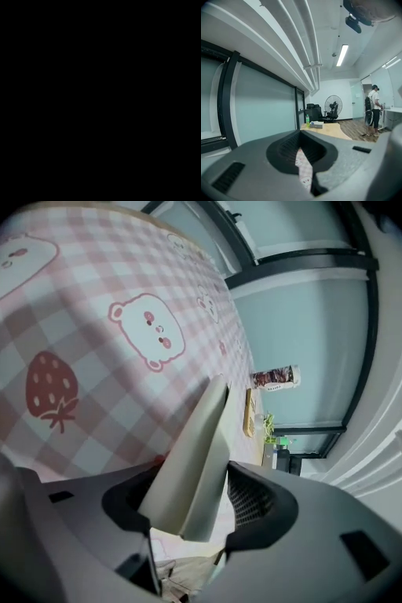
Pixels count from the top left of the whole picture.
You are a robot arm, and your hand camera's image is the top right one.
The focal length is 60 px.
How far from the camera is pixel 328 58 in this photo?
236.6 cm

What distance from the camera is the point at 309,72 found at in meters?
1.401

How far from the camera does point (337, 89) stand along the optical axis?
10.179ft

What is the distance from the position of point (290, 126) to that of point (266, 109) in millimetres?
854

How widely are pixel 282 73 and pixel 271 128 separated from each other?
99.2cm

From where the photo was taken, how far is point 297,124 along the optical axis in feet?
5.855

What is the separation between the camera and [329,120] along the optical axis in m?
2.700

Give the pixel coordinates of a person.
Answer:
[374,109]

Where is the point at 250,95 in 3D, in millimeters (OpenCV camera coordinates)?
(-653, -58, 629)

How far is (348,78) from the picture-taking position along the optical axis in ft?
9.541

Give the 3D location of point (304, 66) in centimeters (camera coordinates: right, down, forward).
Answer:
(5.4, -71.7, 114.8)

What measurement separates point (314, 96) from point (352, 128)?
250.5 centimetres

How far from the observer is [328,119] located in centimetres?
247.3

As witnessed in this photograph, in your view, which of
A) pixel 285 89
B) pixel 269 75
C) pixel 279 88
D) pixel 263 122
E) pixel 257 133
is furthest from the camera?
pixel 285 89

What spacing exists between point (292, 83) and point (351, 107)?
3396 mm

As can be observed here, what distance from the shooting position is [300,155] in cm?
40.1

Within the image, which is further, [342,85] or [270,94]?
[342,85]

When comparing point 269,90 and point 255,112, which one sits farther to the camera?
point 269,90
